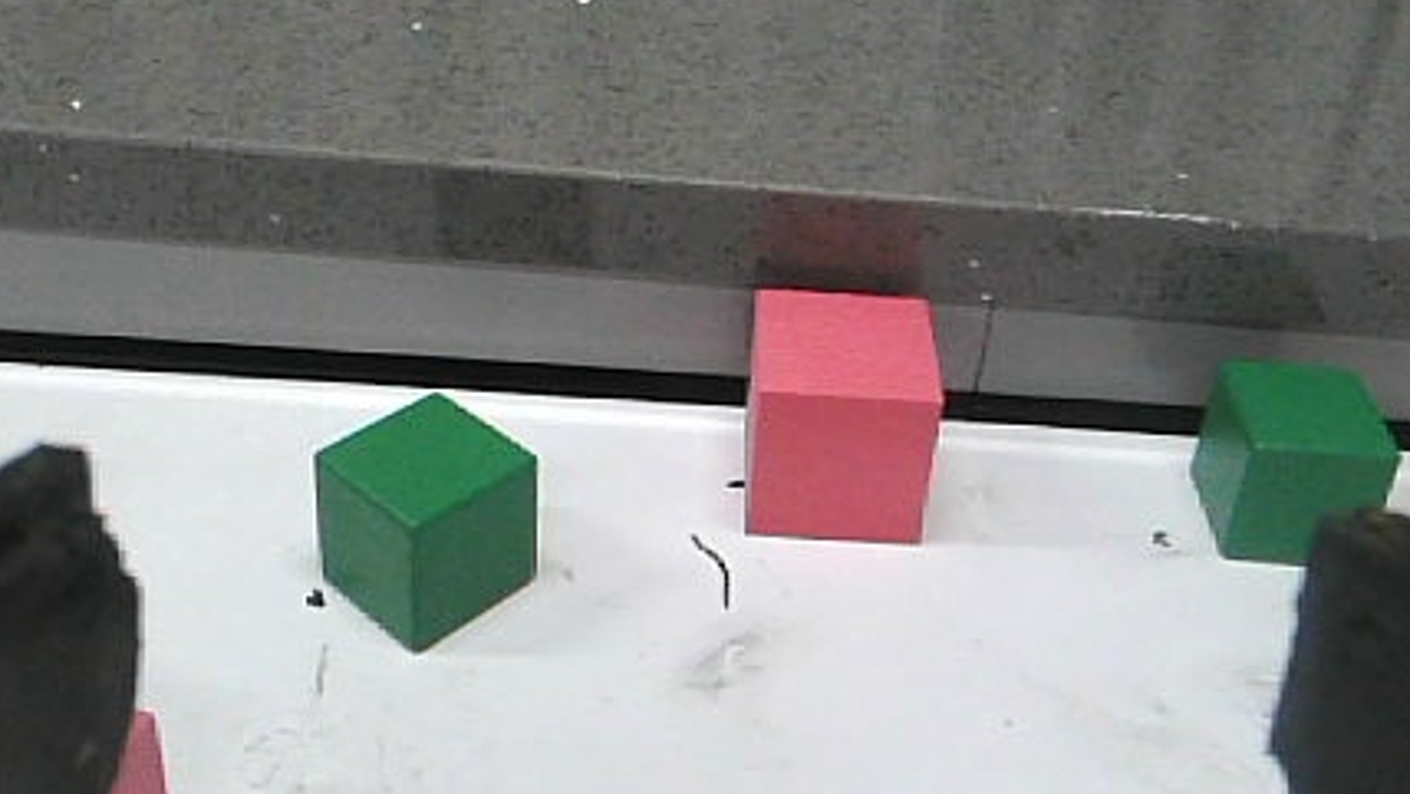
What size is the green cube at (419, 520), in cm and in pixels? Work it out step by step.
Physical size ≈ 7.3 cm
Opposite edges: (327, 578), (528, 452)
Size in the image = √((528 - 327)² + (578 - 452)²) = 237 px
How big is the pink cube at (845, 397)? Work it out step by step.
Physical size ≈ 8.0 cm
Opposite edges: (837, 539), (851, 299)
Size in the image = √((851 - 837)² + (539 - 299)²) = 240 px
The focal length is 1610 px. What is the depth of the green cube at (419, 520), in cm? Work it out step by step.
Distance = focal length · physical size / size in the image = 1610 · 7.3 / 237 = 49.6 cm
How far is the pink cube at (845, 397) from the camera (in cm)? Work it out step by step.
Distance = focal length · physical size / size in the image = 1610 · 8.0 / 240 = 53.7 cm
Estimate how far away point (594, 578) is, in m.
0.512
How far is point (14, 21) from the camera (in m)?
0.608
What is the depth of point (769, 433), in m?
0.512
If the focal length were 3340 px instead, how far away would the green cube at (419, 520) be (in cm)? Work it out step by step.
Distance = focal length · physical size / size in the image = 3340 · 7.3 / 237 = 102.9 cm
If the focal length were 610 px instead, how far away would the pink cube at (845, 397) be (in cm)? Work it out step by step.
Distance = focal length · physical size / size in the image = 610 · 8.0 / 240 = 20.3 cm
